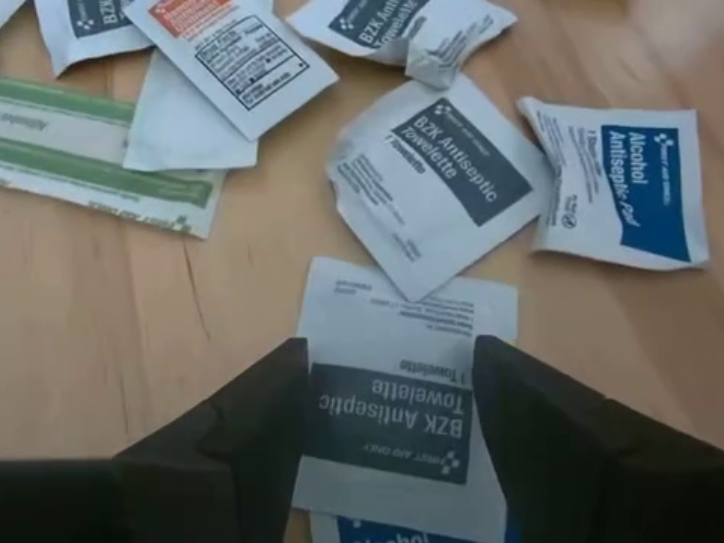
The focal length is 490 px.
Prompt: Suppose I flip the picture like a mirror. Where does the alcohol pad packet @ (628, 180) land relative to the long greenish strip: right or left?
1: right 2: left
Response: 2

Prompt: A bar sliding in from the left side of the image would reach which one last, the long greenish strip or the white antiseptic towelette packet @ (408, 395)?
1: the long greenish strip 2: the white antiseptic towelette packet
Response: 2

Prompt: Cutting a strip off one side of this photo to lose the white antiseptic towelette packet @ (408, 395) but keep the alcohol pad packet @ (628, 180), which side should I cut, left or right?
1: right 2: left
Response: 2

